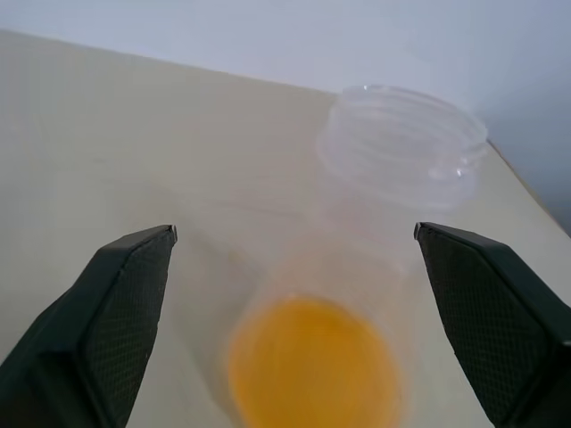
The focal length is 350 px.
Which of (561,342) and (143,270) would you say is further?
(143,270)

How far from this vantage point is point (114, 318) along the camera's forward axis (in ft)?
0.204

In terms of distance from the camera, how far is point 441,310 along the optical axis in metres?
0.087

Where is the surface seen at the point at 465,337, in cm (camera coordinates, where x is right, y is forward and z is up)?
(4.0, 7.6, -2.7)

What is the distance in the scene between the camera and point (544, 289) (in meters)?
0.062

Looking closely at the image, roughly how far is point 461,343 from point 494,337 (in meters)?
0.012

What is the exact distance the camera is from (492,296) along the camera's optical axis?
0.219 ft

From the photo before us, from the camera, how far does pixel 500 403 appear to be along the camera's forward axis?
6.5 centimetres

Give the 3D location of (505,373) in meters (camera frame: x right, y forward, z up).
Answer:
(0.041, 0.063, -0.029)

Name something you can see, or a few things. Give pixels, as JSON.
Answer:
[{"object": "clear threaded-mouth vessel", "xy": [402, 143]}]

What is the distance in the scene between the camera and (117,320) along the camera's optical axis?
6.3 centimetres

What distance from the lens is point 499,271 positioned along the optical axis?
6.6 centimetres

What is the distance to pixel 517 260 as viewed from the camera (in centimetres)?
6.9

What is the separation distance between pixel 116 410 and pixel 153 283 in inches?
1.10
